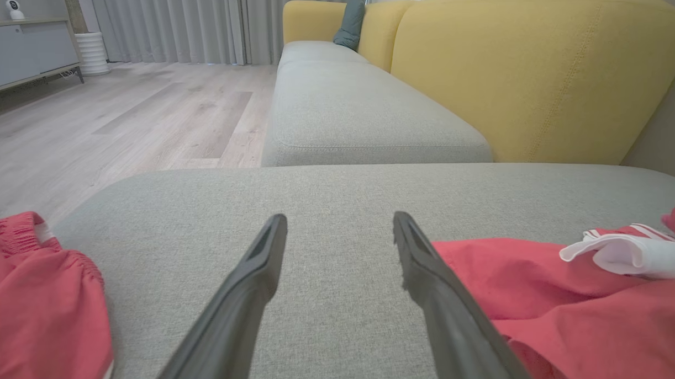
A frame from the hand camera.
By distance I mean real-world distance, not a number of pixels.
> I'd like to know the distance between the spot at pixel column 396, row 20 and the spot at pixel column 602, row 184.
141.0 centimeters
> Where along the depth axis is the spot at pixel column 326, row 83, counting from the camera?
94.9 centimeters
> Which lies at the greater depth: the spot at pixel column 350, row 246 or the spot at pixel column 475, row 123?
The spot at pixel column 475, row 123
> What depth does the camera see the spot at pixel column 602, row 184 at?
41.6 centimeters
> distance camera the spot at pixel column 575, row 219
31.8 centimeters
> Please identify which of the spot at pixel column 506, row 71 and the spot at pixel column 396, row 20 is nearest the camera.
The spot at pixel column 506, row 71
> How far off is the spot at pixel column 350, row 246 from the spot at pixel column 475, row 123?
70.4 centimeters
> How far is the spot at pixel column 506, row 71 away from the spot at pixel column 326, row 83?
54.4 centimeters
